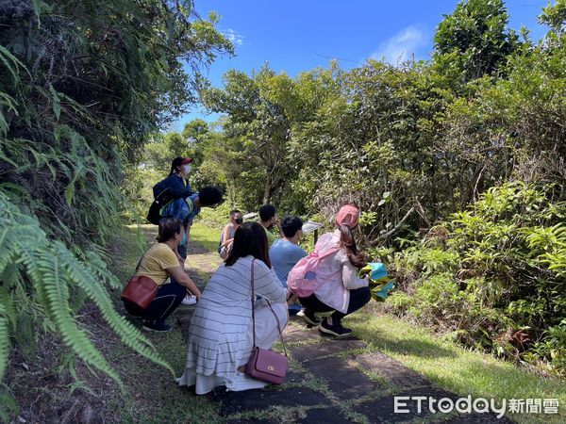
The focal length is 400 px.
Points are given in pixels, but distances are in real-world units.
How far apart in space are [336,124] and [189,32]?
11.9 feet

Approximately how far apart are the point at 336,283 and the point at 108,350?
2.22 m

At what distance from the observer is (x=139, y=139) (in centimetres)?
400

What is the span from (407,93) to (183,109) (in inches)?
154

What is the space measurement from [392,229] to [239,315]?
4.25 metres

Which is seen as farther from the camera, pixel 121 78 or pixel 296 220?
pixel 296 220

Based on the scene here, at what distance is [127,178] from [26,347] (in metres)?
3.51

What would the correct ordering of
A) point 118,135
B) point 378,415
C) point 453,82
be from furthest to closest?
point 453,82
point 118,135
point 378,415

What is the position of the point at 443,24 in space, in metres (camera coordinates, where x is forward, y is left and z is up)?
(7.31, -2.91, 3.41)

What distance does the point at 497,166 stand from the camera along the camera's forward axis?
5.37 meters

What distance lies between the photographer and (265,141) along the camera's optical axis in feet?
40.8

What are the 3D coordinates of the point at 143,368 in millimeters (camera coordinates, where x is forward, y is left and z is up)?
(3250, 1120, -1264)

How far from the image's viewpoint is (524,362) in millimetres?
4070

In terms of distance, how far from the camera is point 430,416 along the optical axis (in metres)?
2.78

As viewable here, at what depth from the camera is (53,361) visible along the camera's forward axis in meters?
2.78

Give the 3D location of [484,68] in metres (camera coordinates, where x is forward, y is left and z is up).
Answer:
(7.08, -3.53, 2.52)

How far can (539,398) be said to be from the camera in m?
3.07

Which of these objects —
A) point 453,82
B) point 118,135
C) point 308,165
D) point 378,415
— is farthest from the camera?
point 308,165

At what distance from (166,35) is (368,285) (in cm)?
311

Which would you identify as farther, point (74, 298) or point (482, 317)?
point (482, 317)

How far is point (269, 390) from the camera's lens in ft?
10.00

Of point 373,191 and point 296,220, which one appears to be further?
point 373,191

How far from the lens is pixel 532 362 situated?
3990 mm
